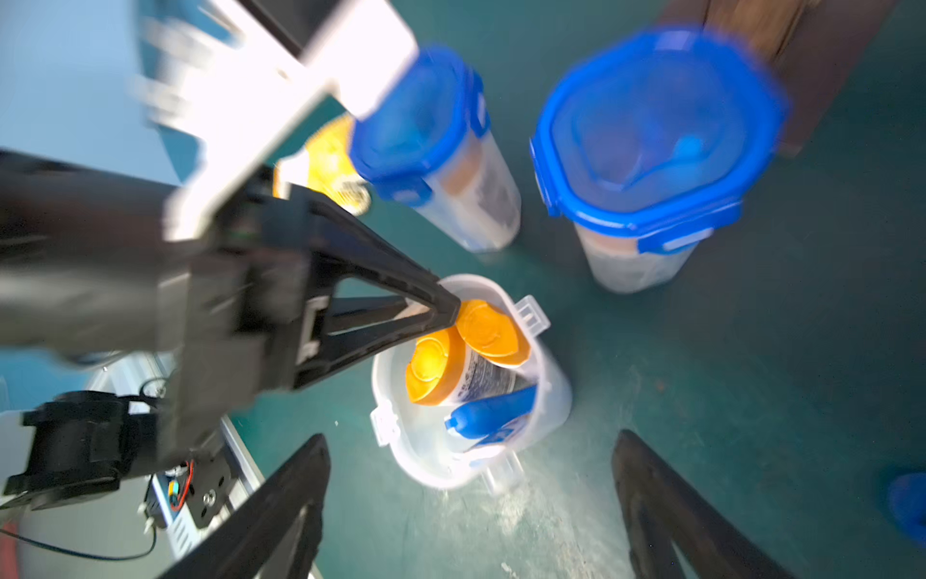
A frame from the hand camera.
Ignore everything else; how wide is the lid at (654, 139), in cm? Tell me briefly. The breadth of the lid at (654, 139) is about 9 cm.
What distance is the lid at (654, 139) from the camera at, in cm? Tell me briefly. The depth at the lid at (654, 139) is 14 cm.
